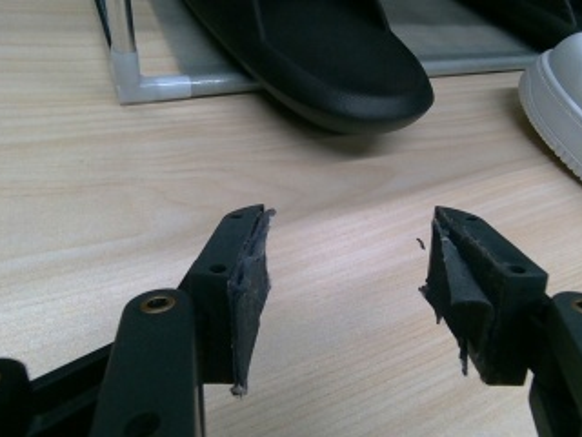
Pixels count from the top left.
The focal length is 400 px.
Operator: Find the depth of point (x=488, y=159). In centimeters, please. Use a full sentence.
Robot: From where the picture was taken, point (x=488, y=159) is about 23.3 cm away.
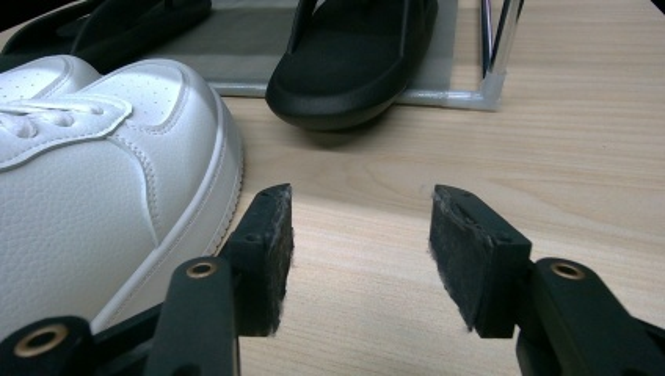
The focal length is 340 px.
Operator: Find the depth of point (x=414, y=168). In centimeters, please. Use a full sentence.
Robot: From where the picture was taken, point (x=414, y=168) is about 19.8 cm away.
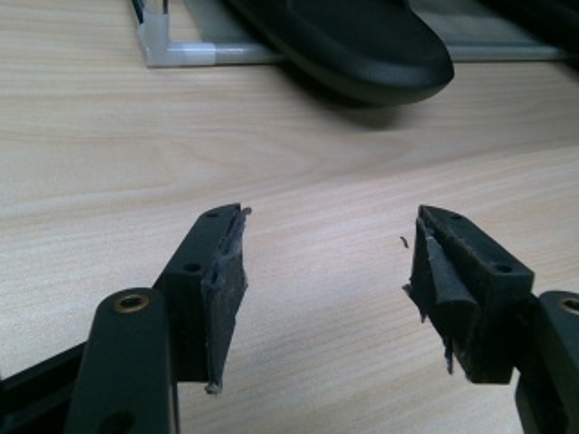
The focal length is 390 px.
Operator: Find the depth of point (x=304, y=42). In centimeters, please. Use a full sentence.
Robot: From where the picture was taken, point (x=304, y=42) is about 18.9 cm away.
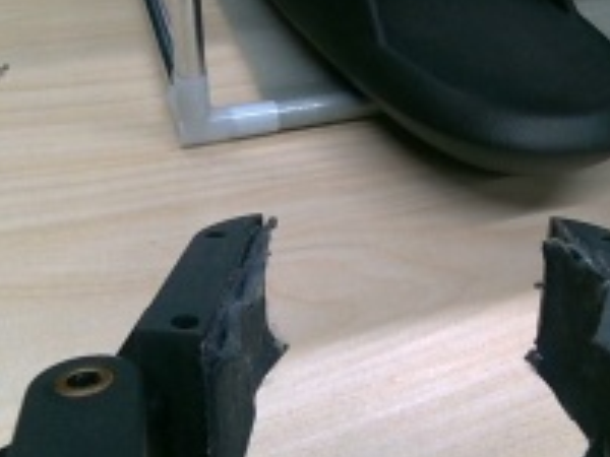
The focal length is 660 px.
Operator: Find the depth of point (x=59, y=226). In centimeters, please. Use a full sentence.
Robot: From where the picture was taken, point (x=59, y=226) is about 20.9 cm away.
